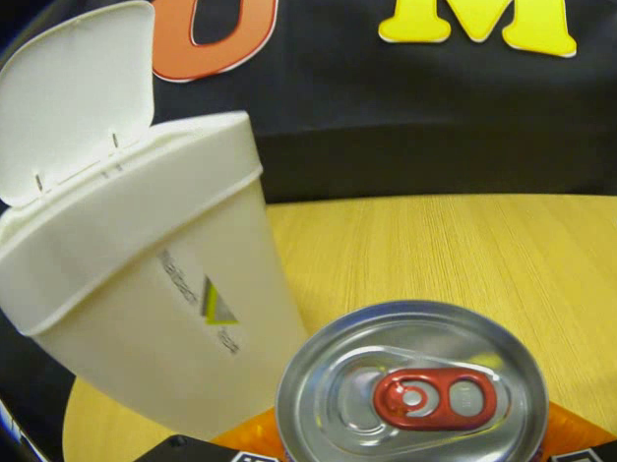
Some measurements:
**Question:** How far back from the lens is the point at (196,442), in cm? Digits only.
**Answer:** 7.7

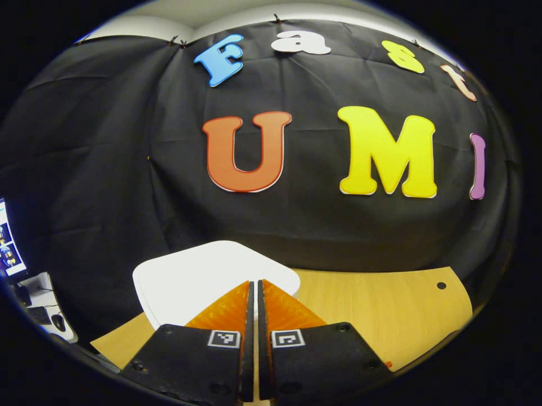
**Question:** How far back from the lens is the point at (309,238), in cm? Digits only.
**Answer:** 52.6

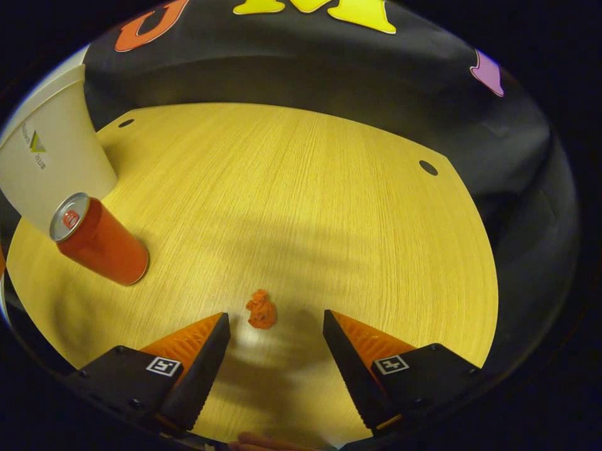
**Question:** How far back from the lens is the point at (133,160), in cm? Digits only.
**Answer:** 25.5

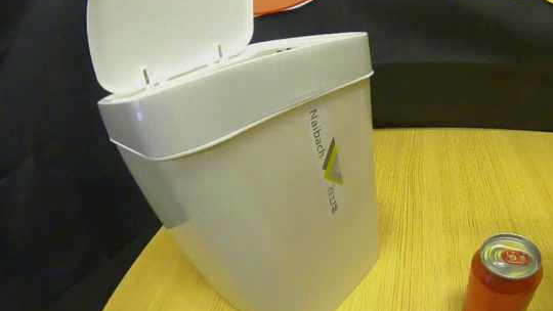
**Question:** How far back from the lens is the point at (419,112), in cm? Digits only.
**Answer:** 59.6

